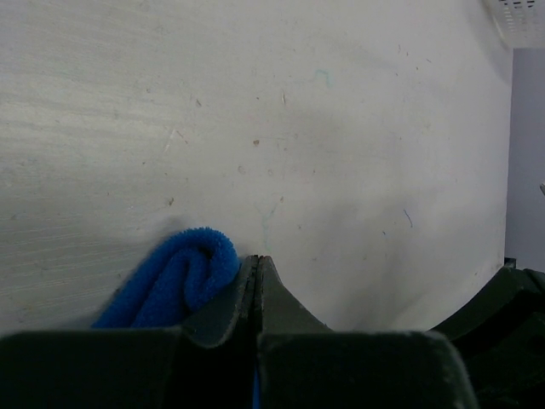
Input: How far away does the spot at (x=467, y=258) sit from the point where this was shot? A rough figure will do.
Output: 42 cm
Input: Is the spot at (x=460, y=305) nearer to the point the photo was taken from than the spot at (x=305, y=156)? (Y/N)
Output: N
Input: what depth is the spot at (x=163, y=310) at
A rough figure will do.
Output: 10 cm
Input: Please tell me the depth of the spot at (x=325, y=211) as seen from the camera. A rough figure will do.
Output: 19 cm
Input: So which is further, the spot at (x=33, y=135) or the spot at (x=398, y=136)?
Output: the spot at (x=398, y=136)
